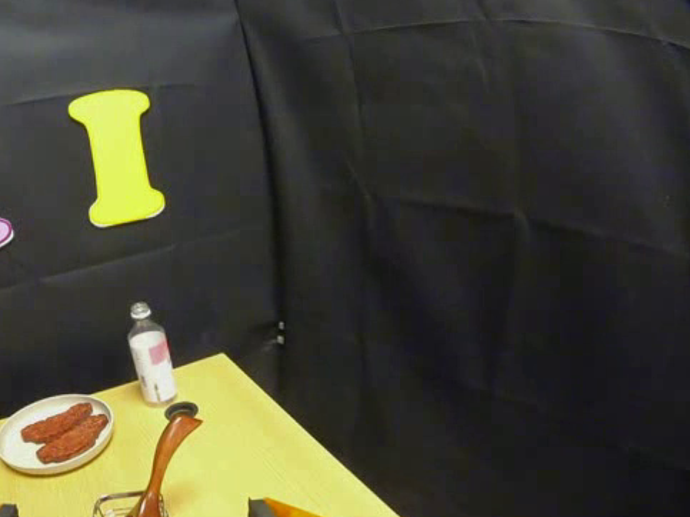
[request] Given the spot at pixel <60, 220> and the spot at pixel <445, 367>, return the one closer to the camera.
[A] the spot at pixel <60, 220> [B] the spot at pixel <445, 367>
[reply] A
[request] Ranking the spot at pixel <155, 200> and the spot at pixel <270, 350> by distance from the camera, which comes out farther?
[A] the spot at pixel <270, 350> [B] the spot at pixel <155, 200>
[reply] A
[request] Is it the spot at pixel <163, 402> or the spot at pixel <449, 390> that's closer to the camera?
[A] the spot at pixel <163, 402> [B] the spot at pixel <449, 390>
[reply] A
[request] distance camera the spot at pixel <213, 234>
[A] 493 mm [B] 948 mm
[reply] B
